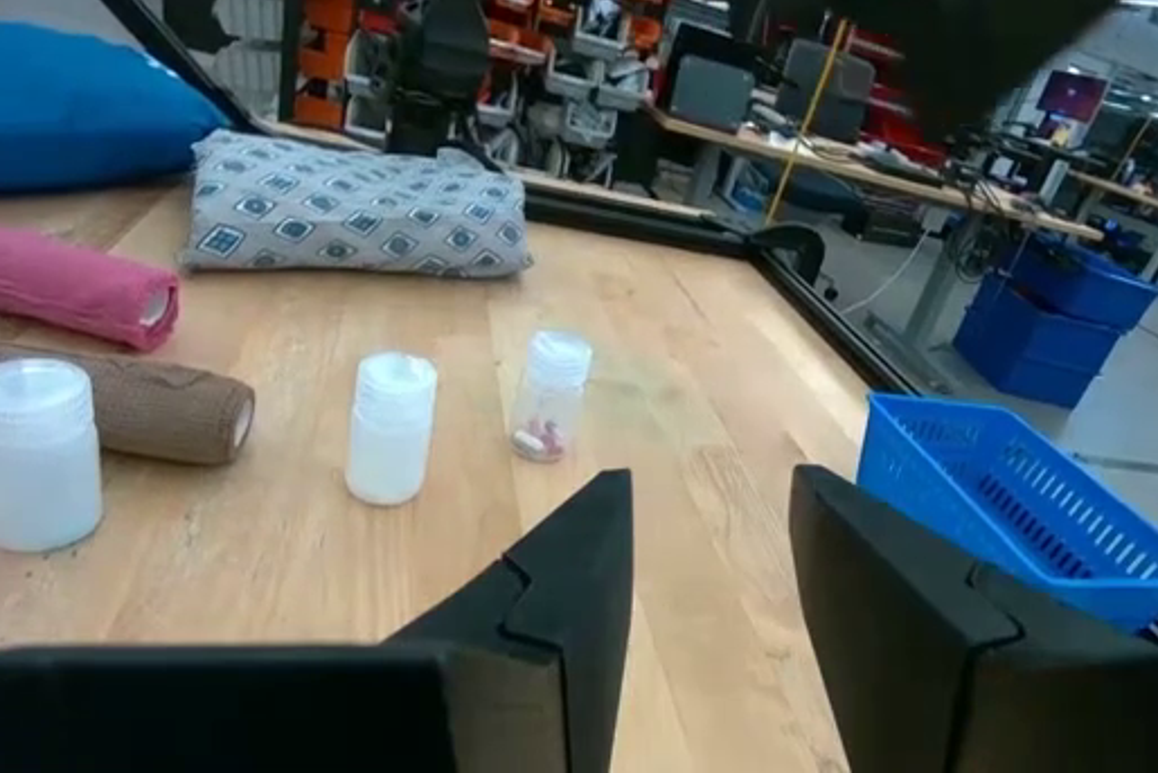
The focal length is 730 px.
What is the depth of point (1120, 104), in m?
4.416
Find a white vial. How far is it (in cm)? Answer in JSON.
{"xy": [28, 397], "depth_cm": 23.4}
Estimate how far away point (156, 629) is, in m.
0.242
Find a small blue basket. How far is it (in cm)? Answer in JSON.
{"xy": [954, 438], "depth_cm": 45.3}
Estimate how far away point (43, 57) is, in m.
0.508
